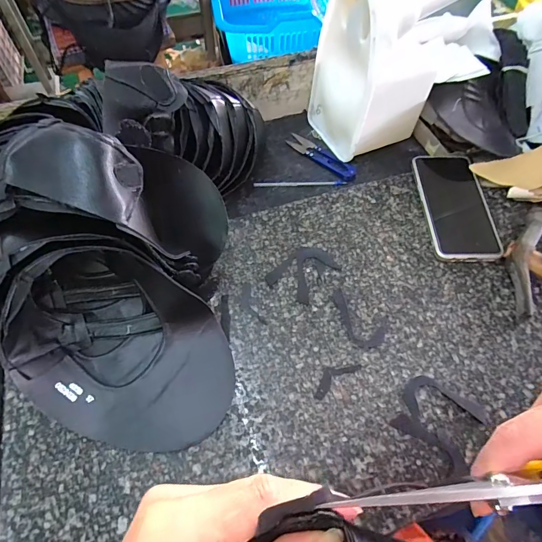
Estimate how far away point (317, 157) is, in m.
0.540
